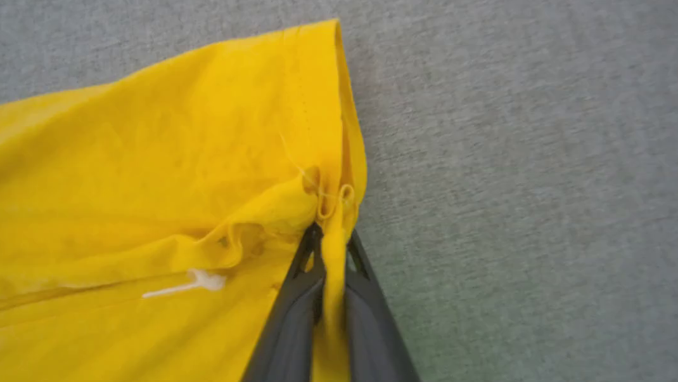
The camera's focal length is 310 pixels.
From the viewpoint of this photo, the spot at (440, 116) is 11.1 centimetres away.
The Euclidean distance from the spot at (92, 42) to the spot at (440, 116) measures 13.7 centimetres.
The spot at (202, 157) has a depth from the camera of 10.6 centimetres.
